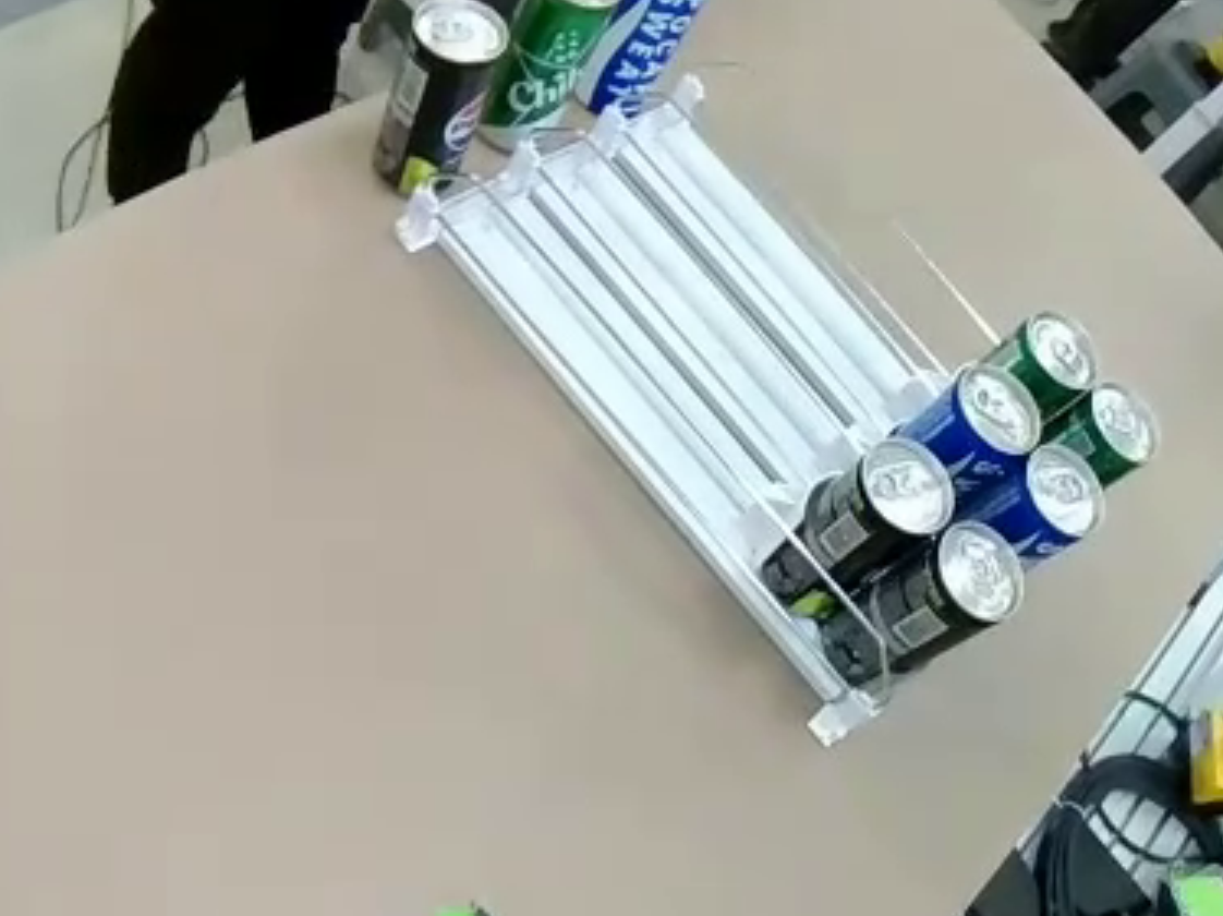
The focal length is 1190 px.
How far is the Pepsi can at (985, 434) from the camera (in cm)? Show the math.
Actual size ≈ 5.2 cm
Opposite edges: (943, 393), (1015, 464)
Apparent size = sqrt((1015 - 943)^2 + (464 - 393)^2) = 101 px
Depth = focal length * actual size / apparent size = 1190 * 5.2 / 101 = 61.3 cm
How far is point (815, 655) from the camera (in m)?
0.647
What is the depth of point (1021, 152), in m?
0.946
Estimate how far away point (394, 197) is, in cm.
64.3
